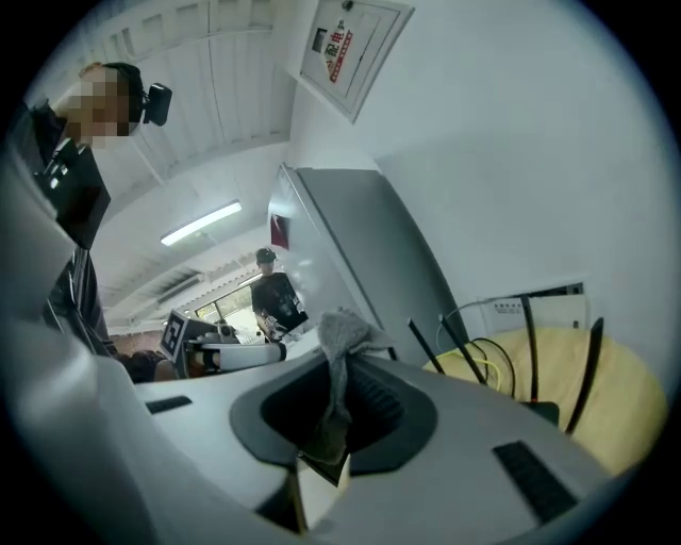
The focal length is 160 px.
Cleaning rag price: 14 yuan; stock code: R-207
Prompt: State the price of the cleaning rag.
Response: The cleaning rag costs 14 yuan.

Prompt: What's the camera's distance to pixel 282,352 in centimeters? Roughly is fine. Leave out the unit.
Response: 18

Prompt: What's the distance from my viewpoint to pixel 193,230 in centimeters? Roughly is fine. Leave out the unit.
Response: 162

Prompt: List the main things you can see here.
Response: I can see a grey cloth held in a gripper, a tall grey cabinet or fridge, black antennas, cables, a round wooden surface, a panel on the wall, a ceiling light and two people.

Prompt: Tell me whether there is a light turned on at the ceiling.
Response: Yes, a long tube light is lit on the ceiling.

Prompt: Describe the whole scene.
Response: This is a fisheye view of a white-walled room, with a gripper holding a grey cloth in the foreground. A tall grey appliance or cabinet stands against the wall, next to a round wooden surface with black antennas and cables. Two people wearing dark clothes are on the left and in the background.

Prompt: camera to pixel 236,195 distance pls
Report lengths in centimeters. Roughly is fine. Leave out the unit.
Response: 215

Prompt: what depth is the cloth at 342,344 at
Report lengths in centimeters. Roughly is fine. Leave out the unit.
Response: 10

